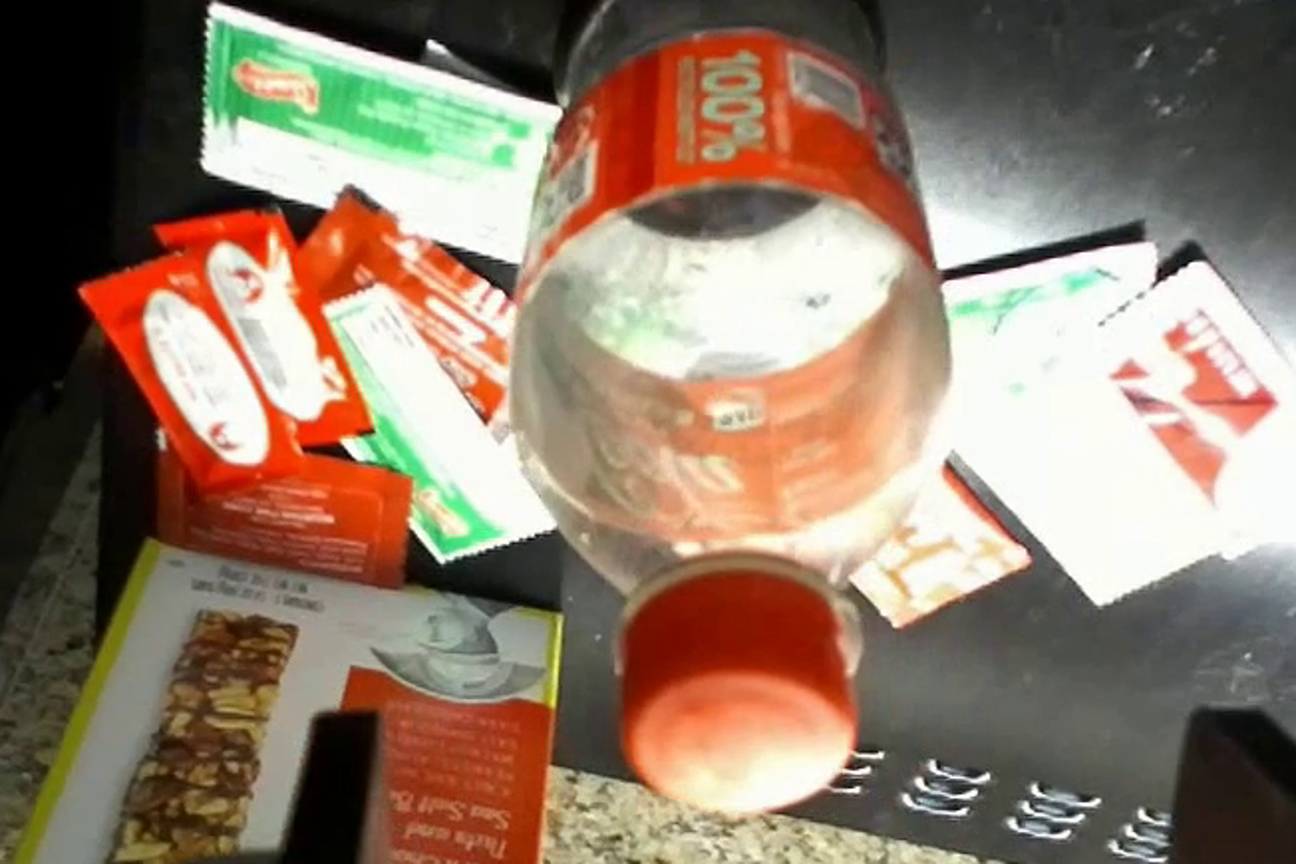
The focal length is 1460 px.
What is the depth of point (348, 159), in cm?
36.5
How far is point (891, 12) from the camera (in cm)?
33.1
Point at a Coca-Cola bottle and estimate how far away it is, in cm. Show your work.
Position in the image: (738, 364)
Edge pixels: (511, 359), (951, 359)
Size in pixels = 951 - 511 = 440 px
Real size ≈ 7.4 cm
Depth = focal length · real size / size in pixels = 1460 · 7.4 / 440 = 24.6 cm
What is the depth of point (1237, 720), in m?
0.154
